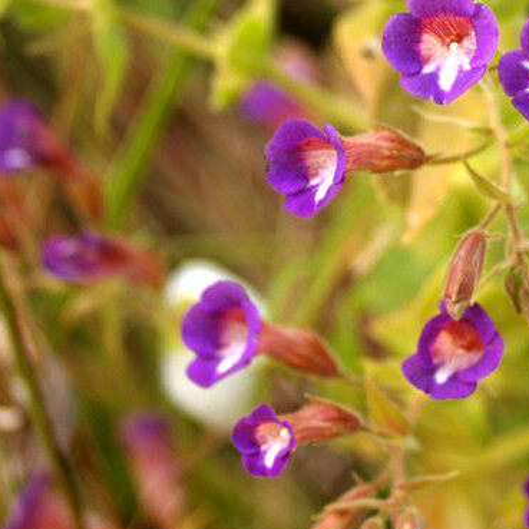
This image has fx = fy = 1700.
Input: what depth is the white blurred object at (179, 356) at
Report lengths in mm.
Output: About 291 mm.
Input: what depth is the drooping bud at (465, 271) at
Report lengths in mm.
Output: About 200 mm.
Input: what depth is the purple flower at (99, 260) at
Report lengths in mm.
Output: About 273 mm.
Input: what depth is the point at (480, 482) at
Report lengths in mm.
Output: About 280 mm.
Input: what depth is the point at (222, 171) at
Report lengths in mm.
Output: About 381 mm.
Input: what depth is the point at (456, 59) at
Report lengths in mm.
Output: About 198 mm.
